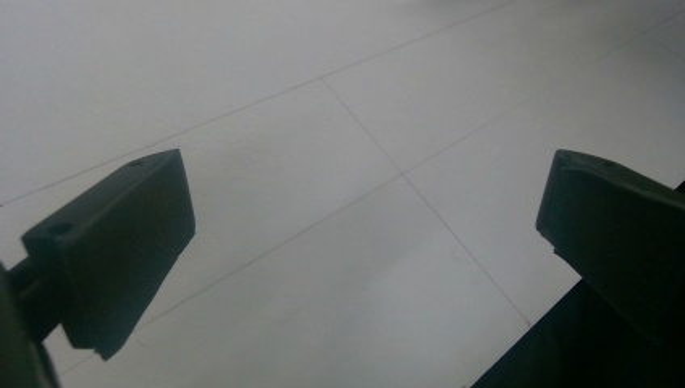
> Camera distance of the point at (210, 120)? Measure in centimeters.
21.9
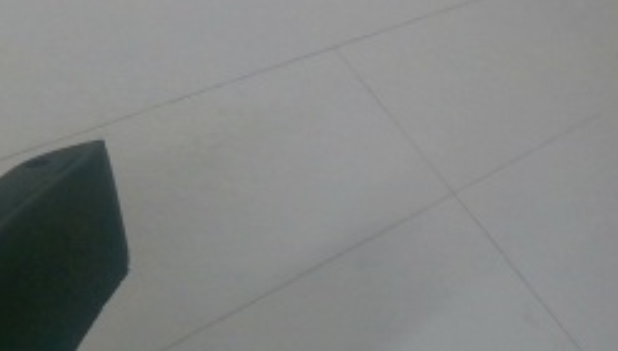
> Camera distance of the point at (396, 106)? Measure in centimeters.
24.7
